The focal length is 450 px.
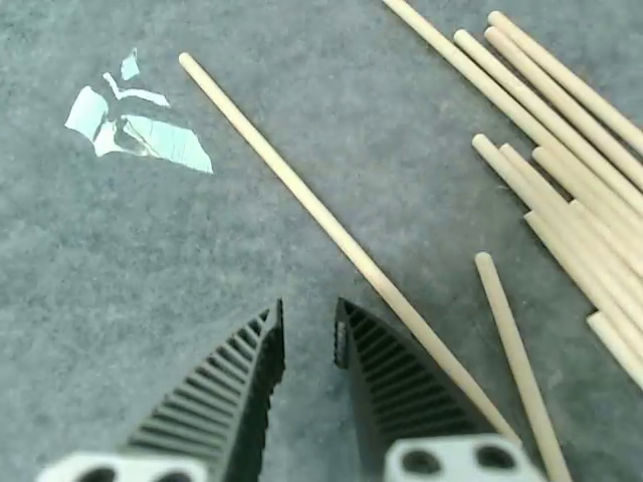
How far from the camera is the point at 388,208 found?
171 millimetres

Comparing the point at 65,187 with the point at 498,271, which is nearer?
the point at 498,271

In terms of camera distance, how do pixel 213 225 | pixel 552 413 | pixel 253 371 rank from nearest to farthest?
pixel 253 371 < pixel 552 413 < pixel 213 225

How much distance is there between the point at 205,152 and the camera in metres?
0.184

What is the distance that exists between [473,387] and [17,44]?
0.241 meters

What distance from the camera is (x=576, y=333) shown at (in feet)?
0.502

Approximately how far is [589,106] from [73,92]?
8.34 inches

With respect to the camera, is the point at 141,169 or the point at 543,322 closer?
the point at 543,322

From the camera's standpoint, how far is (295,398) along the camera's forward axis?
153 millimetres

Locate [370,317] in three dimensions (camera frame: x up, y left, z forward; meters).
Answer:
(-0.020, -0.014, 0.122)

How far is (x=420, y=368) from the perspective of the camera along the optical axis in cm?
10.0

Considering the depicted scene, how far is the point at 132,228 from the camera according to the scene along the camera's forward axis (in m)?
0.176

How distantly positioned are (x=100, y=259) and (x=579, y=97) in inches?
7.68

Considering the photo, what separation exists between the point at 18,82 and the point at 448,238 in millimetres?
196

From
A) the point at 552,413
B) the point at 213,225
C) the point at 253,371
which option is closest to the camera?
the point at 253,371

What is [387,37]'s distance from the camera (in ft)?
0.637

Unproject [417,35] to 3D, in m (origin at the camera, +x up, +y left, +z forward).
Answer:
(0.088, -0.042, 0.194)

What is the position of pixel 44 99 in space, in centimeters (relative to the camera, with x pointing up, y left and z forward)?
(6.1, 11.9, 19.7)

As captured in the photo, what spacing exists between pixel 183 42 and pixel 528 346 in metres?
0.186

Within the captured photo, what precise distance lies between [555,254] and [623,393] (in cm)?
4.9

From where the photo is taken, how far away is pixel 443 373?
9.9 cm

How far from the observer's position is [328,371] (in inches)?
6.10

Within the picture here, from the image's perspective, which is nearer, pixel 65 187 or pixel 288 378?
pixel 288 378
